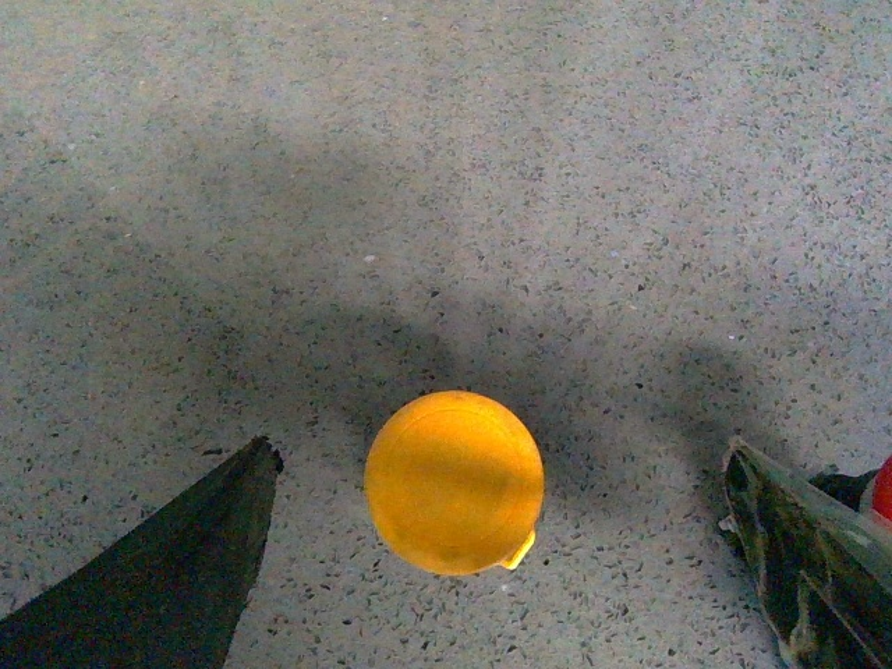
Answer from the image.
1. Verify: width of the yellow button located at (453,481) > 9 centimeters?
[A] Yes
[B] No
[B]
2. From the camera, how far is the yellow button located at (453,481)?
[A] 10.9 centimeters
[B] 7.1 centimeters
[A]
